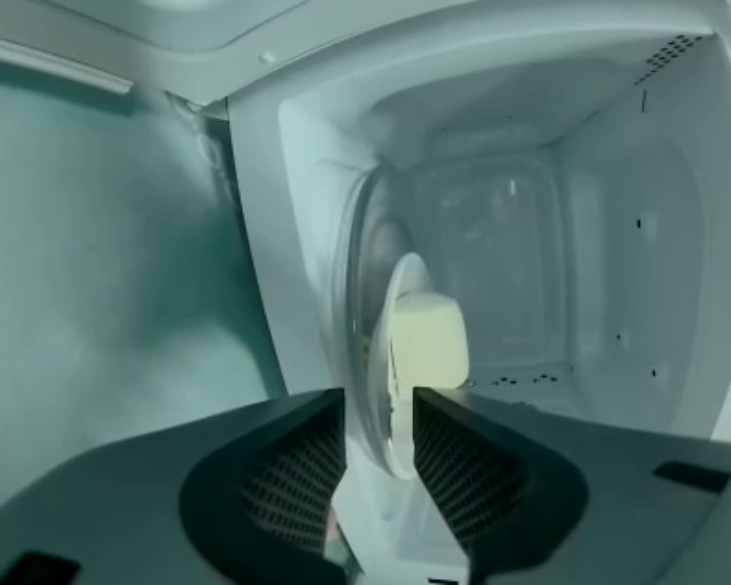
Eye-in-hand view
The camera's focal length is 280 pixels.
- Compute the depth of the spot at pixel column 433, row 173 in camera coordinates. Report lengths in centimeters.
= 30.7
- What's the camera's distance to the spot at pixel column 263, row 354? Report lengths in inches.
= 6.0
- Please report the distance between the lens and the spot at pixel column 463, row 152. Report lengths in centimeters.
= 27.4
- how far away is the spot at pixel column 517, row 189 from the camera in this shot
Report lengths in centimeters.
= 27.8
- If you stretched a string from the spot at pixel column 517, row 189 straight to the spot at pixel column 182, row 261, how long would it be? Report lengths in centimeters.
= 32.1
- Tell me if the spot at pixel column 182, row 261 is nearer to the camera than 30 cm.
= yes
